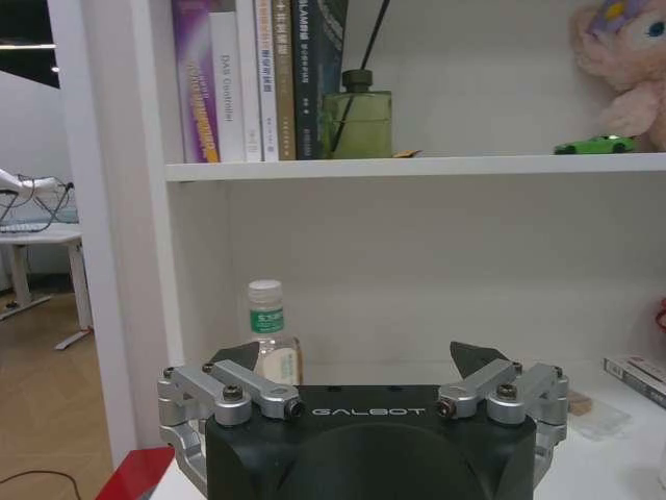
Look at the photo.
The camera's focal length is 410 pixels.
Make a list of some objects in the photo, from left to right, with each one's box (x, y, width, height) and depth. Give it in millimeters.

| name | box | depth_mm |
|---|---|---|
| white desk | [0, 223, 93, 127] | 2789 |
| red object | [97, 447, 77, 53] | 709 |
| white desk | [152, 361, 514, 139] | 459 |
| book | [173, 0, 47, 162] | 463 |
| book | [210, 10, 36, 151] | 461 |
| book | [236, 0, 27, 161] | 466 |
| clear plastic bottle | [248, 279, 55, 105] | 486 |
| book | [255, 0, 24, 161] | 472 |
| book | [273, 0, 24, 160] | 458 |
| book | [292, 0, 57, 159] | 488 |
| green glass bottle | [323, 70, 69, 89] | 532 |
| green toy car | [555, 135, 81, 19] | 468 |
| clear plastic bag | [568, 399, 64, 43] | 531 |
| pink plush toy | [571, 0, 95, 151] | 569 |
| book | [604, 356, 62, 52] | 607 |

